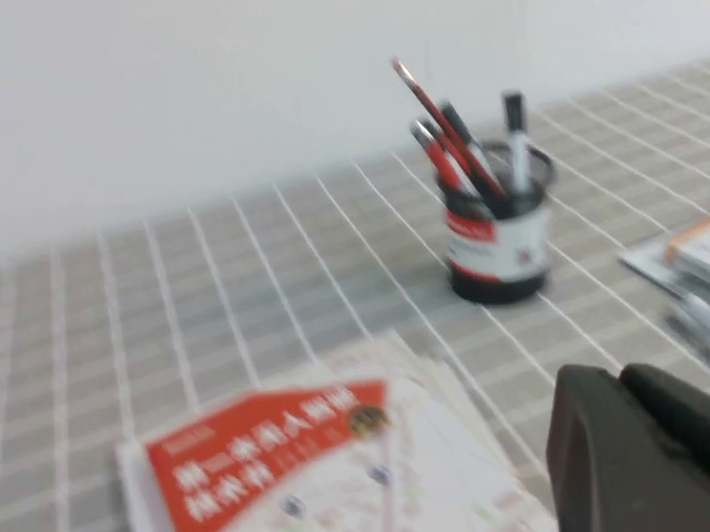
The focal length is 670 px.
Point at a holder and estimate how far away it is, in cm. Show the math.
Position in the image: (497, 249)
Edges: (449, 234), (548, 222)
Size in pixels = sqrt((548 - 449)^2 + (234 - 222)^2) = 100 px
Actual size: about 7.5 cm
Depth = focal length * actual size / size in pixels = 670 * 7.5 / 100 = 50.2 cm
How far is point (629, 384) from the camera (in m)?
0.104
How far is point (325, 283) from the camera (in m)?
0.587
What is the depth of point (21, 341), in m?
0.585
